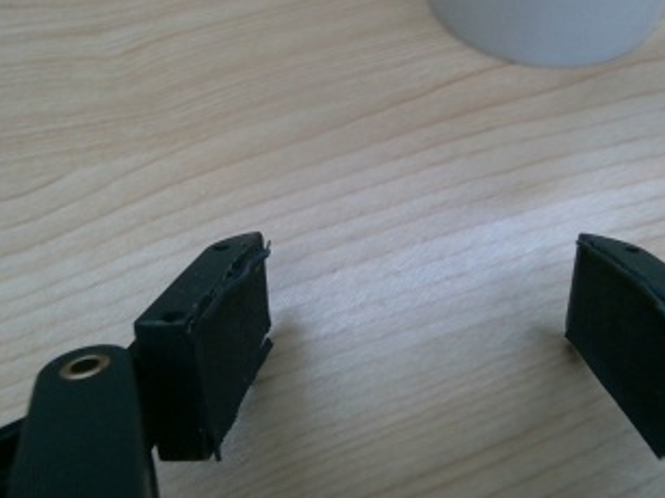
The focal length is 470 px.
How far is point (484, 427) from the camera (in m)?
0.10
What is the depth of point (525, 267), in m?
0.12
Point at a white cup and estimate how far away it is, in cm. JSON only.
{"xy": [549, 22], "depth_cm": 14.2}
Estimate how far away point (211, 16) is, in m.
0.17
